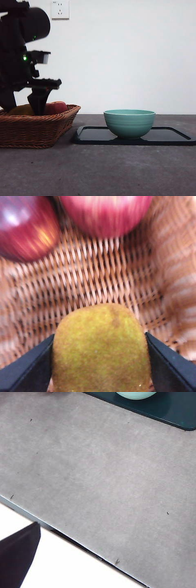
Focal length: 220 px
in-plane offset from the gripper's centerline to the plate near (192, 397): 13 cm right and 6 cm up
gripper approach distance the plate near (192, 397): 33 cm
